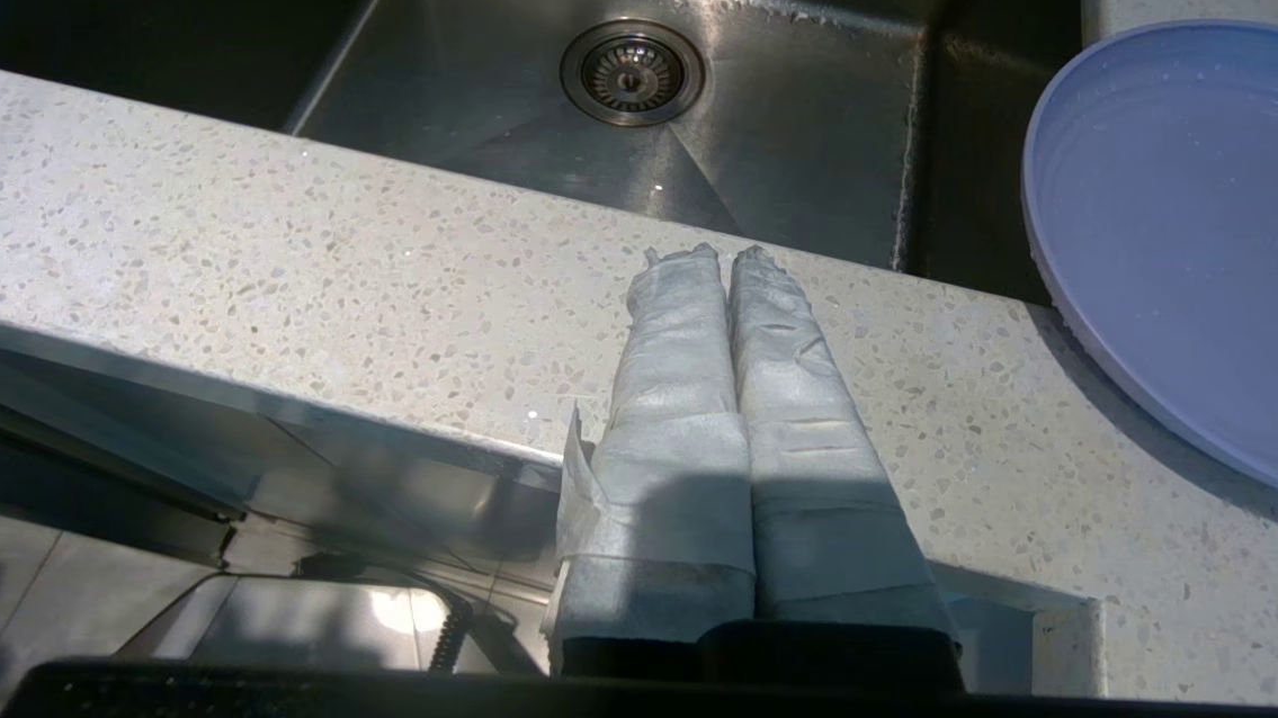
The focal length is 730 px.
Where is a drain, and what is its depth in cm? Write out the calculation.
Position in the image: (629, 63)
Endpoints: (561, 73), (702, 73)
Apparent size = 702 − 561 = 141 px
Actual size ≈ 12.2 cm
Distance = focal length × actual size / apparent size = 730 × 12.2 / 141 = 63.2 cm
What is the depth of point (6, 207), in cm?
26.8
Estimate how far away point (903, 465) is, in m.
0.23
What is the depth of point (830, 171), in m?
0.58
